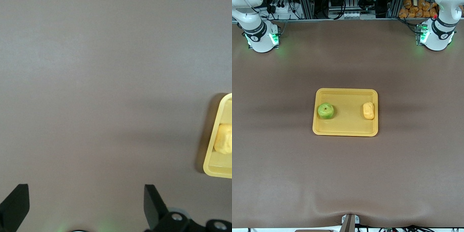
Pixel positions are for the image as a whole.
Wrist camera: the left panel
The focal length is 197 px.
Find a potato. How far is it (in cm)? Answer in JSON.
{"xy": [227, 139], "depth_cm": 57.3}
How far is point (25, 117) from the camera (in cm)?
61.2
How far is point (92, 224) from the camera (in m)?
0.699
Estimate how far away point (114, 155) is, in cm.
63.3
